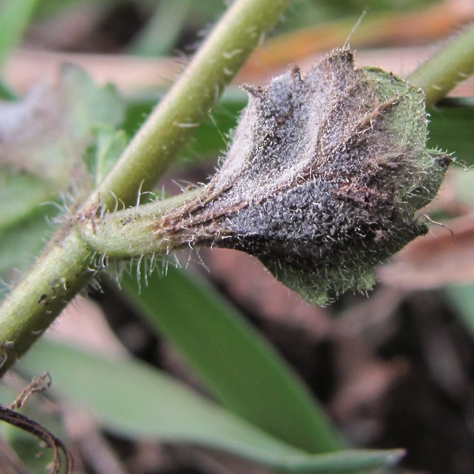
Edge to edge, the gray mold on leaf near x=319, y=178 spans 0.4 inches.
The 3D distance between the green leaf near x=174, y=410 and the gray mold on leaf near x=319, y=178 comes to 1.1 inches.
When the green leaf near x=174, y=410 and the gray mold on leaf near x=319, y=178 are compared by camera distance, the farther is the green leaf.
